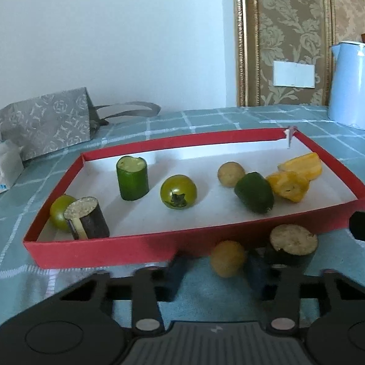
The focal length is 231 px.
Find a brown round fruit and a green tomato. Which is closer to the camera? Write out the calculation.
Brown round fruit: pixel (231, 174), depth ≈ 24.2 cm
Green tomato: pixel (178, 191), depth ≈ 20.4 cm
Compare the depths: 20.4 < 24.2
Closer to the camera: green tomato
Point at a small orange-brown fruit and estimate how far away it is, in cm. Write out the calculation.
Location: (228, 257)
Opposite edges: (215, 271), (241, 245)
Span in pixels = √((241 - 215)² + (271 - 245)²) = 37 px
Actual span ≈ 2.5 cm
Depth = focal length × actual span / span in pixels = 231 × 2.5 / 37 = 15.6 cm
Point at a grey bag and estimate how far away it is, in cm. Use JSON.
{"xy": [43, 123], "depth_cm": 35.9}
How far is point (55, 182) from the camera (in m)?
0.29
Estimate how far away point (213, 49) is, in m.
0.65
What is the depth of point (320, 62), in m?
0.68
